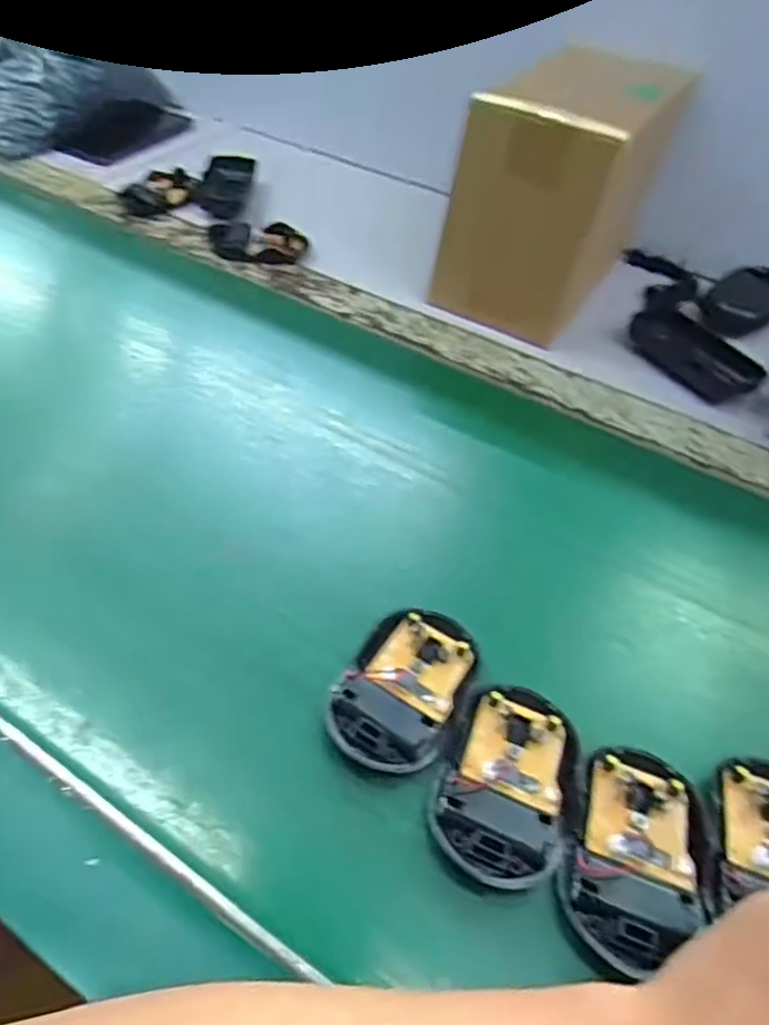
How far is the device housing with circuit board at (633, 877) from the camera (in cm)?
30.4
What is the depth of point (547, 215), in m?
0.505
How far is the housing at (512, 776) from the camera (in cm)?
32.5
